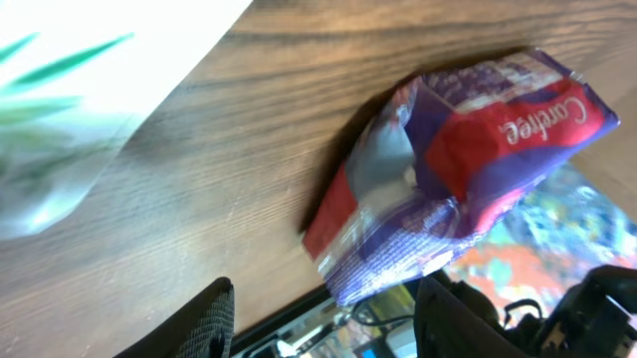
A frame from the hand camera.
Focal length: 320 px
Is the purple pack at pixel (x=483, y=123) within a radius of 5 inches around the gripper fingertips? yep
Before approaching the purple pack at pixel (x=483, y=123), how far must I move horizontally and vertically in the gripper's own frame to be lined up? right 2.3 inches, up 1.6 inches
